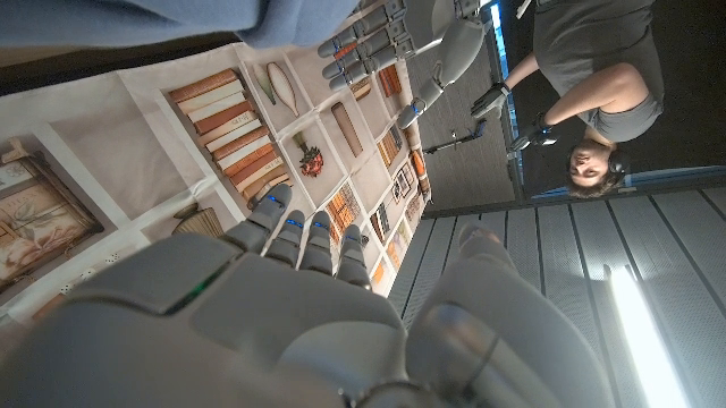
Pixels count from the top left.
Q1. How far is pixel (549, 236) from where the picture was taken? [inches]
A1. Somewhere near 69.4 in.

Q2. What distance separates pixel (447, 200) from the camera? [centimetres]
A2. Around 241.1 cm.

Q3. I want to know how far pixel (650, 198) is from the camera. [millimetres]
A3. 1650 mm.

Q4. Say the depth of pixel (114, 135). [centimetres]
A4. 36.7 cm from the camera.

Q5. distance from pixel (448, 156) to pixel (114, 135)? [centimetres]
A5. 219.2 cm or so.

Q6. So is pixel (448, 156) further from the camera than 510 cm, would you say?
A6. No

